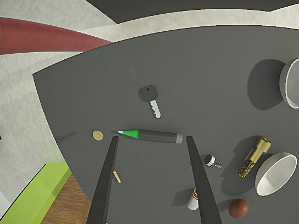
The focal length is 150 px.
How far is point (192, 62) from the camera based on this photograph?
19.6 centimetres

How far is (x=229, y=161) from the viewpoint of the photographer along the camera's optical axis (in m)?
0.251

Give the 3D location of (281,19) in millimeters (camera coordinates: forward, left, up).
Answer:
(802, -1191, 826)

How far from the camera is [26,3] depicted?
0.854m

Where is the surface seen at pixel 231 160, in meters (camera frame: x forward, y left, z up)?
(0.250, -0.155, -0.092)

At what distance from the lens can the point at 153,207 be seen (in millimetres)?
307

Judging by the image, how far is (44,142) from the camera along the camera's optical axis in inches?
53.78

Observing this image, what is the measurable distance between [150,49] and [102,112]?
11.9 centimetres

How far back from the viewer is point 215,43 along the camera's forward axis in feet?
0.604

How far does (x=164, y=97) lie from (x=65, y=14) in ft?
4.169

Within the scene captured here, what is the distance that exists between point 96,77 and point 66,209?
3.951 ft

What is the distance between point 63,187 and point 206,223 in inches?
59.09

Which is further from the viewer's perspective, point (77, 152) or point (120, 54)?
point (77, 152)

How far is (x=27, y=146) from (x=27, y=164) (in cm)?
38.4

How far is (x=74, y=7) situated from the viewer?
2.967ft

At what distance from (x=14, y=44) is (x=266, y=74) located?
0.507 metres

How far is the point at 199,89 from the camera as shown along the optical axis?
0.209 m

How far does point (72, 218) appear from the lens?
80.4 cm

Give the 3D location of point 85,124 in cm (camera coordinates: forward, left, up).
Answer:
(23.9, 10.7, -2.1)
